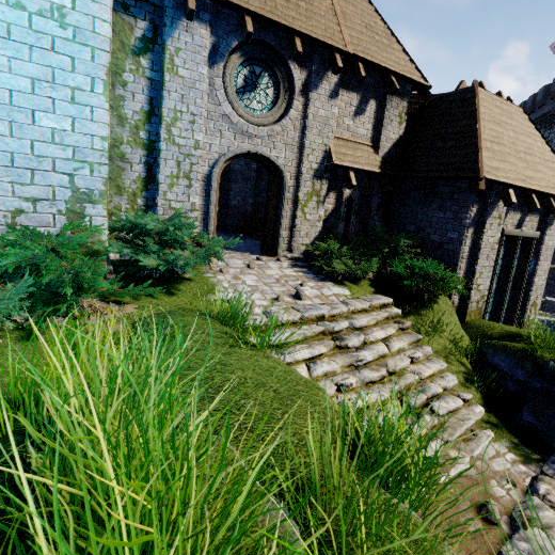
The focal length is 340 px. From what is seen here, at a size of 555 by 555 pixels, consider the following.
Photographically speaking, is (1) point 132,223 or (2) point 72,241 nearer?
(2) point 72,241

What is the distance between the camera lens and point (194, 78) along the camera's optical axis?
25.6 feet

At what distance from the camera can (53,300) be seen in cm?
437

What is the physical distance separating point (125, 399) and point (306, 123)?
9173mm

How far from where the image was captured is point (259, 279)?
810cm

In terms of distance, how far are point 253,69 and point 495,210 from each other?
312 inches

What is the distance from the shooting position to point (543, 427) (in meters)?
6.50

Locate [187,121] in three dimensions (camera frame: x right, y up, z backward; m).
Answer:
(-2.09, 3.68, -7.96)

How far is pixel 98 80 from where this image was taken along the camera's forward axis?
4.75m

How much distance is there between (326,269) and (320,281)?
95 cm

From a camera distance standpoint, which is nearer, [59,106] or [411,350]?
[59,106]

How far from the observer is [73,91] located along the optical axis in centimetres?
467

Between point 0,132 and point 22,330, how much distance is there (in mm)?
2538

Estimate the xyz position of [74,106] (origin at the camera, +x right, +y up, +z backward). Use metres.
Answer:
(-2.75, 2.34, -4.72)

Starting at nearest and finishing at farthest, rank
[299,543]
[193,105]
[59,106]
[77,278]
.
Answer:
[299,543]
[77,278]
[59,106]
[193,105]

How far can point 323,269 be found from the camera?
950 centimetres

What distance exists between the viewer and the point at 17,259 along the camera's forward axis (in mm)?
3988

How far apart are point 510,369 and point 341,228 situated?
5955mm

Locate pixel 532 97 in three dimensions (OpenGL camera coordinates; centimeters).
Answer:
(2692, 1900, -3342)

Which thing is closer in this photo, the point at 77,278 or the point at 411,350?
the point at 77,278

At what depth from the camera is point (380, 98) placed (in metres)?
10.5

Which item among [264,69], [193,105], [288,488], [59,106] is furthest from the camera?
[264,69]

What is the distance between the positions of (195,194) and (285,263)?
9.74 feet
